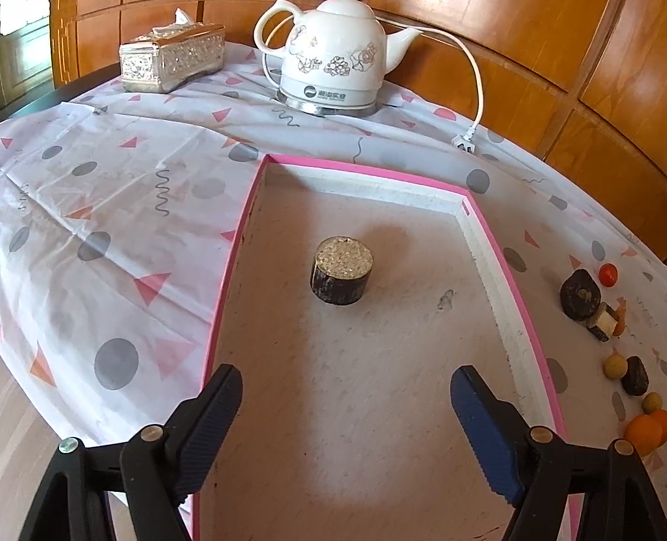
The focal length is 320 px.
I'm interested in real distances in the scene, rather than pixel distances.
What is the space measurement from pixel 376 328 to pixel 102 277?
0.187 meters

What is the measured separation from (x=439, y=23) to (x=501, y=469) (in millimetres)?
558

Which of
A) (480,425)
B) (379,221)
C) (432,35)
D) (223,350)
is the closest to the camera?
(480,425)

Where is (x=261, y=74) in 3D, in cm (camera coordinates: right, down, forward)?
(-12.8, -34.3, 47.1)

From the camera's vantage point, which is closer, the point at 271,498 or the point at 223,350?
the point at 271,498

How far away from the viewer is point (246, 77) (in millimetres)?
464

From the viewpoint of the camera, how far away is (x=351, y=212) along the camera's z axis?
0.847 ft

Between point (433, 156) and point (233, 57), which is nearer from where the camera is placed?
point (433, 156)

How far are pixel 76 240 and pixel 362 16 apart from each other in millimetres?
414

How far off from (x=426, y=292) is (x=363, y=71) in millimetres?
314

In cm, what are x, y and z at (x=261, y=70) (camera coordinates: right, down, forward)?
(-13.2, -36.2, 48.2)

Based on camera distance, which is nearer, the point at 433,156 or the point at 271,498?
the point at 271,498

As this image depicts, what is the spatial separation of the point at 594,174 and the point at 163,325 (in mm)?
635

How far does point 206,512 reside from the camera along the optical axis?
0.099m

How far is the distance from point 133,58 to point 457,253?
553 millimetres

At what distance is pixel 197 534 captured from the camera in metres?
0.082

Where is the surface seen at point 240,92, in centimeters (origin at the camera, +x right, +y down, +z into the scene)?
(-14.4, -27.2, 41.6)

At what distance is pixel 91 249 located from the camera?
0.187 metres

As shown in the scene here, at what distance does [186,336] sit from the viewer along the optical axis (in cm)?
16.4

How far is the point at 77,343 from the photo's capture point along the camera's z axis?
0.144 meters

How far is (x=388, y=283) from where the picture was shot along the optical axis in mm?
216

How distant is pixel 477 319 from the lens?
0.210 meters

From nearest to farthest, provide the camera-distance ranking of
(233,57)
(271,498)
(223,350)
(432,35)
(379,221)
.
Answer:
(271,498)
(223,350)
(379,221)
(432,35)
(233,57)
